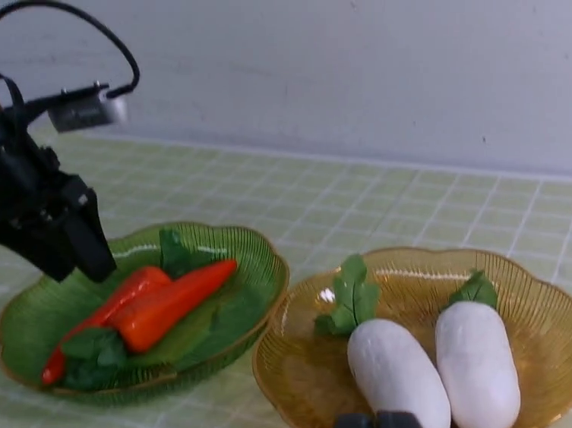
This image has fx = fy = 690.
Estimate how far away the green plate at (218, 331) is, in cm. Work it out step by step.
Real span ≈ 25.9 cm
Edges: (1, 368), (285, 262)
Span in the image = sqrt((285 - 1)^2 + (368 - 262)^2) = 303 px
Distance from the camera = focal length * real span / span in the image = 690 * 25.9 / 303 = 59.0 cm
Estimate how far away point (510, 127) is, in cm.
82.7
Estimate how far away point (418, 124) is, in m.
0.874
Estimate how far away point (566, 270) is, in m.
0.667
